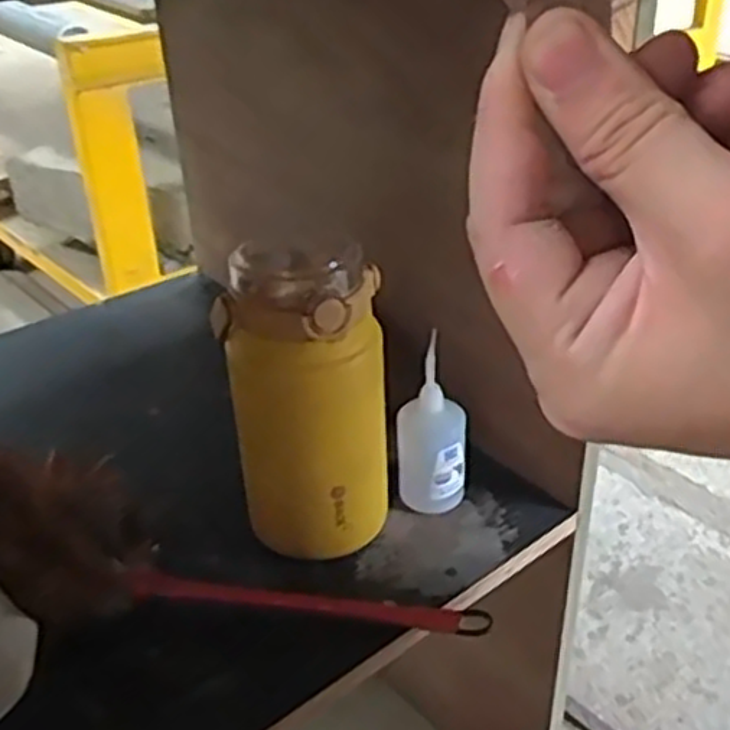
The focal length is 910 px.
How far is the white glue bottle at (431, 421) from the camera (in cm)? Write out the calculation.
Opposite edges: (433, 329), (433, 514)
True span ≈ 13.5 cm
Apparent span = 514 - 329 = 185 px
Depth = focal length · true span / apparent span = 910 · 13.5 / 185 = 66.4 cm
